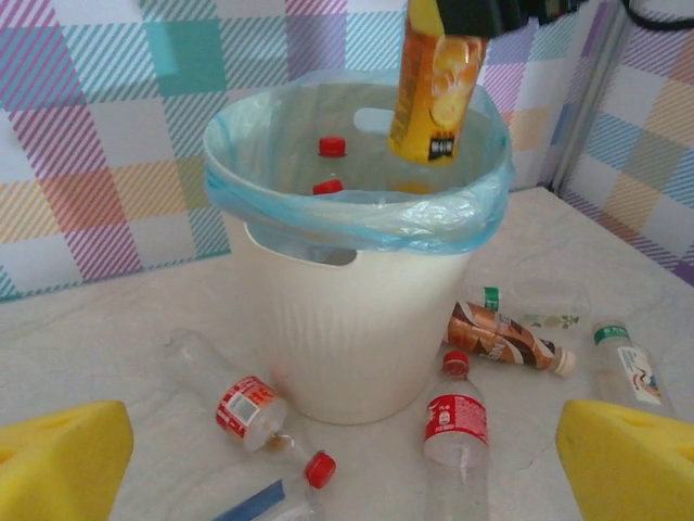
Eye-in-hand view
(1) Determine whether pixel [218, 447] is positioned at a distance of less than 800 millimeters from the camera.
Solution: Yes
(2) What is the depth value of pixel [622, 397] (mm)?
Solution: 461
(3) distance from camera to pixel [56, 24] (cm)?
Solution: 47.2
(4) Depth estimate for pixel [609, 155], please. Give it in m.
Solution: 0.836
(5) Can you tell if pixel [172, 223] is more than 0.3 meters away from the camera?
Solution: Yes
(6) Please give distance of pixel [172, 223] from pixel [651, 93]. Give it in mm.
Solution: 848
